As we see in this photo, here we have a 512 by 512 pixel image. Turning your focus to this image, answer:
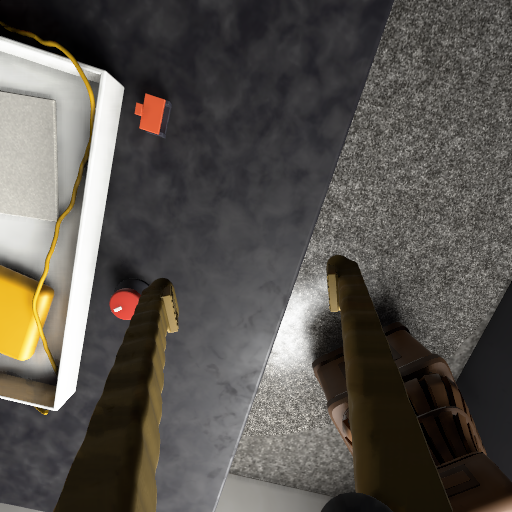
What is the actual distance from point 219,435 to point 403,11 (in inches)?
62.96

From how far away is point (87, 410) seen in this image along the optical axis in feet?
1.666

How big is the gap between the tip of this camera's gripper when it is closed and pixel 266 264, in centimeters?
21.1

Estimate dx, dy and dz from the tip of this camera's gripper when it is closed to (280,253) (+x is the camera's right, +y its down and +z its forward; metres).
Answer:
(0.049, -0.034, 0.205)

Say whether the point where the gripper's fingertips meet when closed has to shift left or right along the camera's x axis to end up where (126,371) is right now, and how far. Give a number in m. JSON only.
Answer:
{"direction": "left", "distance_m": 0.052}

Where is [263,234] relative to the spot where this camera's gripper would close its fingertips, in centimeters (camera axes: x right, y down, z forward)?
(1.8, -6.7, 19.7)

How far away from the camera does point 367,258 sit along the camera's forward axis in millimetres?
1201

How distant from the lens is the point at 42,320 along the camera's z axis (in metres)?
0.438

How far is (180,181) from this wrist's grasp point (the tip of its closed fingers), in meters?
0.265

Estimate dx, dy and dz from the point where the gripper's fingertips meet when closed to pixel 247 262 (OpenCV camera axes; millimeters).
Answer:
(-11, -17, 208)

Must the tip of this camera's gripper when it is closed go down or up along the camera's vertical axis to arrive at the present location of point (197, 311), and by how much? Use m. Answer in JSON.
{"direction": "down", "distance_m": 0.077}

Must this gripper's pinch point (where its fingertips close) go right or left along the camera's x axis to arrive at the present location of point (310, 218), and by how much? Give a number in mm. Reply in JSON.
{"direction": "right", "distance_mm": 100}

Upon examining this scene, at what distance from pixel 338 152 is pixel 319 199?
3.17 inches

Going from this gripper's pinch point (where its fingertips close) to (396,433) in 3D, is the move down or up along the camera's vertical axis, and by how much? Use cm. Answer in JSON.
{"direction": "down", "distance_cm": 1.8}

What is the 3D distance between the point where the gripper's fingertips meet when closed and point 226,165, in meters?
0.253

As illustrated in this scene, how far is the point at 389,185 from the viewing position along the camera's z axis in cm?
112.6

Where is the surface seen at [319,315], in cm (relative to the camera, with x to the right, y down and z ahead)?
(33.2, 31.1, 126.7)

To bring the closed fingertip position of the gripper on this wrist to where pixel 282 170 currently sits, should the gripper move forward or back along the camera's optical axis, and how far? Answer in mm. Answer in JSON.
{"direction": "forward", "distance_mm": 174}

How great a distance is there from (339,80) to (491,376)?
1574 mm

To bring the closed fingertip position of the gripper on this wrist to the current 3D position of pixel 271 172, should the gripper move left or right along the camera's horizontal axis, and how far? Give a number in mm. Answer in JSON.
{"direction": "right", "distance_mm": 30}
